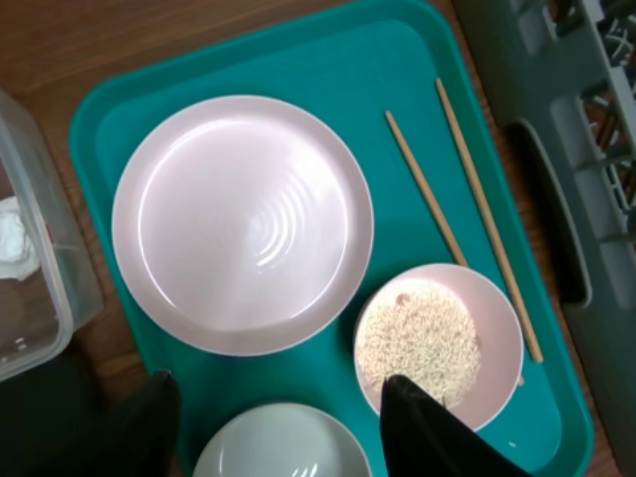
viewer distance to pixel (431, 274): 320 mm
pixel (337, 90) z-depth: 342 mm
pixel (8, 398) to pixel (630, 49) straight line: 542 mm
